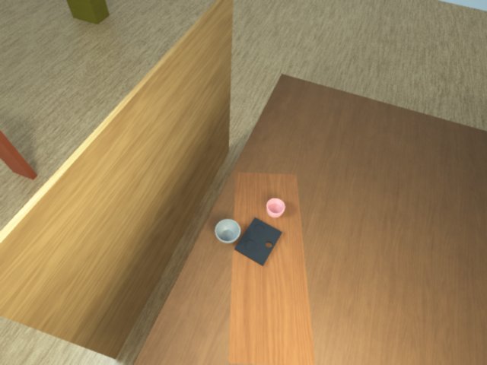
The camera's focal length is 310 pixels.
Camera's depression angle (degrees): 55 degrees
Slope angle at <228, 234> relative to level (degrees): 2 degrees
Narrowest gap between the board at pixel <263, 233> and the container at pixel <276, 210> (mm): 38 mm
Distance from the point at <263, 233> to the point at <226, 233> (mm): 136 mm
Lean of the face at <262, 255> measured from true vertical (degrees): 89 degrees
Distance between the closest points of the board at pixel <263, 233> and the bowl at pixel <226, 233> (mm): 13 mm
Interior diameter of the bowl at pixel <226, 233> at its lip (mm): 83 mm
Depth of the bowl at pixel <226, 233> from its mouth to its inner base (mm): 39 mm
